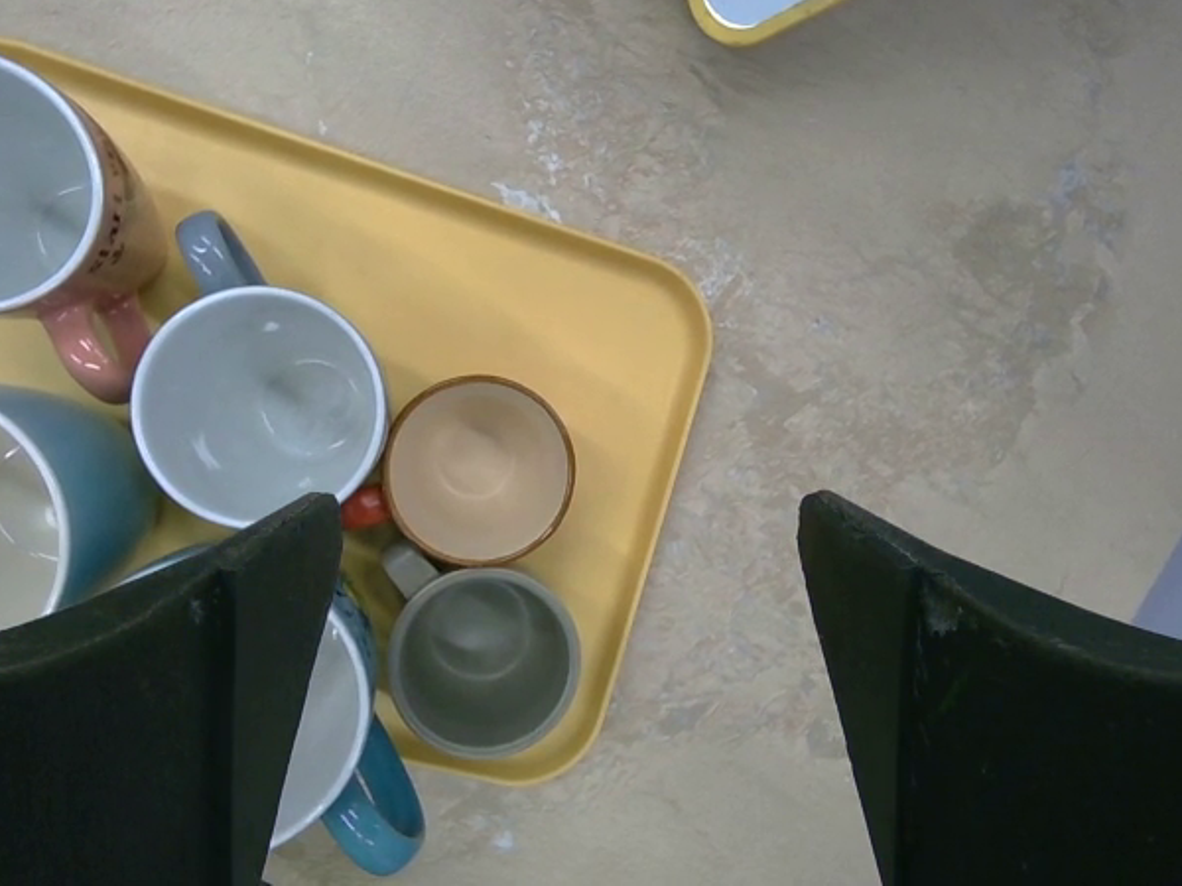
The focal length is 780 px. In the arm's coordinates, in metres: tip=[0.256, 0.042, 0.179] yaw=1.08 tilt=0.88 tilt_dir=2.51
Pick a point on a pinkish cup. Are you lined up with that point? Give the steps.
Pinkish cup: pixel (46, 235)
Where the gripper would land if lowered straight down: (504, 455)
Offset right in the image: about -0.164 m
Offset up in the image: about 0.082 m
Image right, in the arm's axes = (cos(yaw), sin(yaw)) = (cos(1.08), sin(1.08)) = (0.471, 0.882)
Image up, in the arm's axes = (-sin(yaw), cos(yaw)) = (-0.882, 0.471)
Move = offset right * image right + offset up * image up = -0.164 * (0.471, 0.882) + 0.082 * (-0.882, 0.471) = (-0.150, -0.106) m
Goal = tip + move = (0.256, 0.042) + (-0.150, -0.106) = (0.106, -0.064) m
Distance to move = sqrt((-0.150)^2 + (-0.106)^2) = 0.184 m
Lined up (within 0.02 m)? 0.184 >= 0.02, so no
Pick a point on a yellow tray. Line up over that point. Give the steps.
Yellow tray: pixel (458, 284)
Where the gripper would land if lowered straight down: (504, 455)
Offset right in the image: about -0.018 m
Offset up in the image: about 0.069 m
Image right, in the arm's axes = (cos(yaw), sin(yaw)) = (cos(1.08), sin(1.08)) = (0.471, 0.882)
Image up, in the arm's axes = (-sin(yaw), cos(yaw)) = (-0.882, 0.471)
Move = offset right * image right + offset up * image up = -0.018 * (0.471, 0.882) + 0.069 * (-0.882, 0.471) = (-0.069, 0.017) m
Goal = tip + move = (0.256, 0.042) + (-0.069, 0.017) = (0.187, 0.059) m
Distance to move = sqrt((-0.069)^2 + 0.017^2) = 0.071 m
Lined up before the move (within 0.02 m)? 0.071 >= 0.02, so no
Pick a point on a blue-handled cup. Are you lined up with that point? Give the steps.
Blue-handled cup: pixel (257, 388)
Where the gripper would land if lowered straight down: (504, 455)
Offset right in the image: about -0.084 m
Offset up in the image: about 0.026 m
Image right, in the arm's axes = (cos(yaw), sin(yaw)) = (cos(1.08), sin(1.08)) = (0.471, 0.882)
Image up, in the arm's axes = (-sin(yaw), cos(yaw)) = (-0.882, 0.471)
Move = offset right * image right + offset up * image up = -0.084 * (0.471, 0.882) + 0.026 * (-0.882, 0.471) = (-0.062, -0.062) m
Goal = tip + move = (0.256, 0.042) + (-0.062, -0.062) = (0.194, -0.020) m
Distance to move = sqrt((-0.062)^2 + (-0.062)^2) = 0.088 m
Lined up (within 0.02 m)? 0.088 >= 0.02, so no
